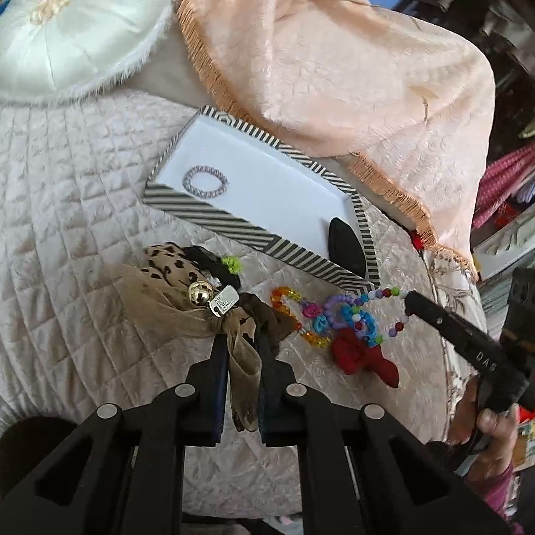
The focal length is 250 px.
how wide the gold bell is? 1.3 centimeters
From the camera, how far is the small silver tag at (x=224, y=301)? 12.3 centimeters
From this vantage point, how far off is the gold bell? 12.5 centimeters
